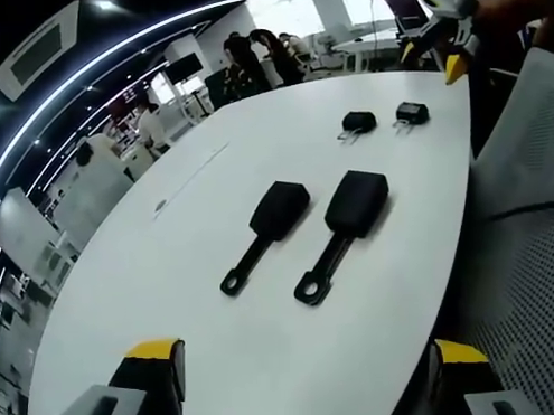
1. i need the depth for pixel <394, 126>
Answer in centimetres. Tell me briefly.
Pixel <394, 126> is at a depth of 34.6 cm.
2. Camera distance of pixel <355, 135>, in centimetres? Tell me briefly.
Looking through the camera, pixel <355, 135> is about 37.1 cm away.
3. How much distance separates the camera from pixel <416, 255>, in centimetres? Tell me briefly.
The estimated depth of pixel <416, 255> from the camera is 18.5 cm.
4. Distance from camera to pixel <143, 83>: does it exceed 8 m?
No.
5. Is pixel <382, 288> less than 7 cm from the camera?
No.
